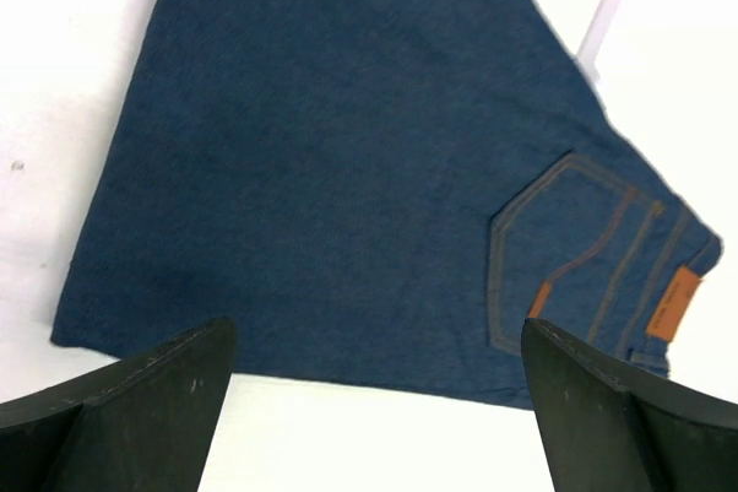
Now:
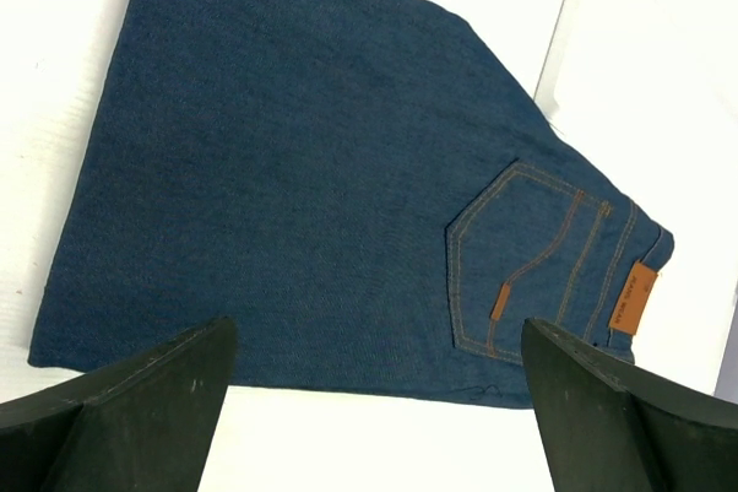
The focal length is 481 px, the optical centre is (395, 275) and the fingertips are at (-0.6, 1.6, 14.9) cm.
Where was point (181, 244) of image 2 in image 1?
[215, 224]
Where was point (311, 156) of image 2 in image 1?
[356, 136]
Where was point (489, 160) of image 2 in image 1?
[542, 150]
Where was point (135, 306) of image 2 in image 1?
[163, 288]
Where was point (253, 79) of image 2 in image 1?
[301, 47]
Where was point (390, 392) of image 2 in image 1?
[420, 389]
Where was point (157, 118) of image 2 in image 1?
[196, 86]
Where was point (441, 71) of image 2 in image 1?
[501, 50]
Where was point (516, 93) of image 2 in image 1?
[577, 79]
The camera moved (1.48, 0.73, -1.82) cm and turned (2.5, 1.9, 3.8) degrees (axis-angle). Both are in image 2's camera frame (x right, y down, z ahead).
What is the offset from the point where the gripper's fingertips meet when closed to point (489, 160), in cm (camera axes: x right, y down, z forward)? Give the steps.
Same point in image 1: (542, 150)
Lens distortion: small
Without the rotation = (542, 150) rotated by (-2.5, -1.9, -3.8) degrees = (516, 164)
Shift in x = 516 - 489 = 27 px
Pixels from centre = 516 - 395 = 121 px
Depth = (focal length * move right - pixels from centre * move ahead) / shift = (481 * 1.48 - 121 * (-1.82)) / 27 = (711.88 - (-220.22)) / 27 = 932.1 / 27 = 34.5 cm
Right of the camera = (x - centre x) * depth / focal length = (489 - 395) * 34.5 / 481 = 6.7 cm
Down from the camera = (y - centre y) * depth / focal length = (160 - 275) * 34.5 / 481 = -8.2 cm
Offset = (right, down, depth) - fingertips = (6.7, -8.2, 34.5) - (-0.6, 1.6, 14.9) = (7.3, -9.8, 19.6) cm
Between the fingers? no
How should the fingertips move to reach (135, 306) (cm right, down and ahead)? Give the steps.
Same point in image 1: (163, 288)
Lens distortion: small
Without the rotation = (163, 288) rotated by (-2.5, -1.9, -3.8) degrees = (144, 326)
Shift in y = 326 - 306 = 20 px
Pixels from centre = 326 - 275 = 51 px
Depth = (focal length * move down - pixels from centre * move ahead) / shift = (481 * 0.73 - 51 * (-1.82)) / 20 = (351.13 - (-92.82)) / 20 = 443.95 / 20 = 22.2 cm
Right of the camera = (x - centre x) * depth / focal length = (135 - 395) * 22.2 / 481 = -12.0 cm
Down from the camera = (y - centre y) * depth / focal length = (306 - 275) * 22.2 / 481 = 1.4 cm
Offset = (right, down, depth) - fingertips = (-12.0, 1.4, 22.2) - (-0.6, 1.6, 14.9) = (-11.4, -0.2, 7.3) cm
Between the fingers? no
